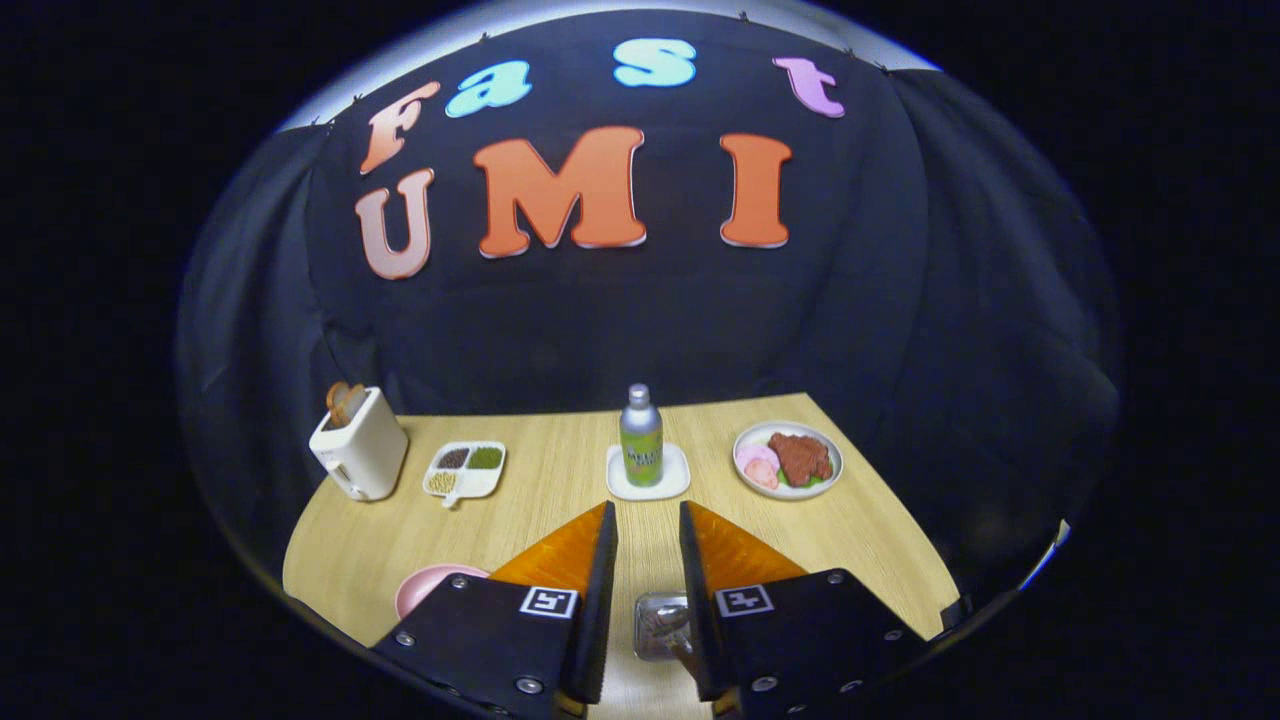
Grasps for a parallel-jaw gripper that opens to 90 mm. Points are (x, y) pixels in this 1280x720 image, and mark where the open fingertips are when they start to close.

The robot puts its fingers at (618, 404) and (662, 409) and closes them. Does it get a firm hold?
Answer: Yes

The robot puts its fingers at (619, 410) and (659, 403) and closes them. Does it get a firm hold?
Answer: Yes

